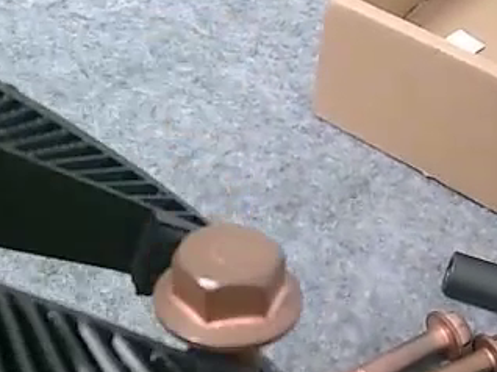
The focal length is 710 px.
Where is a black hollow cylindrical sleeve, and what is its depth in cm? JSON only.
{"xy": [474, 282], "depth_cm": 28.1}
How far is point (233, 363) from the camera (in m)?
0.120
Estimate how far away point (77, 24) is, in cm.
37.9
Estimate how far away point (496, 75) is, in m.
0.270
